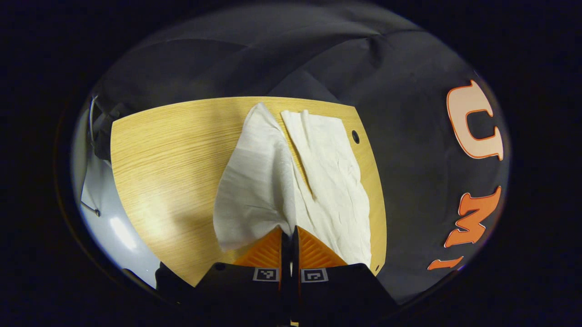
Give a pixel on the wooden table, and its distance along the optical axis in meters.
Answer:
[173,154], 0.160 meters

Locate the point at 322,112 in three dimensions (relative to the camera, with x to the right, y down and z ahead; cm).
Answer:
(9.4, -18.6, 40.4)

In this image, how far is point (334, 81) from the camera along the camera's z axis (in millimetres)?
501

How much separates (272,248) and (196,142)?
0.195 metres

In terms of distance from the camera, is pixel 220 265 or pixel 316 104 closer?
pixel 220 265

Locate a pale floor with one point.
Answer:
[104,213]

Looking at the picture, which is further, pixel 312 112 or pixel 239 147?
pixel 312 112

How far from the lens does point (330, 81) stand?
1.653 ft

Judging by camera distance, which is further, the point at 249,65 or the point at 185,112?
the point at 249,65

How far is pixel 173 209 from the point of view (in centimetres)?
14.6

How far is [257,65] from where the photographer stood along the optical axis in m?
0.410

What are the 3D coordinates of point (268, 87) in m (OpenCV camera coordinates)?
(-0.104, -0.413, 0.574)

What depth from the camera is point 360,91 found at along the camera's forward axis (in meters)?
0.489

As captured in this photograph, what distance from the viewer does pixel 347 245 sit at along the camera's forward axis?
33.9cm

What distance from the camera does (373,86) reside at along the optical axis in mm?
429

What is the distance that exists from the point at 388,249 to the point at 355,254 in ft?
1.881

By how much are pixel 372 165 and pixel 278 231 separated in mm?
584

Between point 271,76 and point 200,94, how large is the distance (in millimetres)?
319

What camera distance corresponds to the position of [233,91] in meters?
0.532
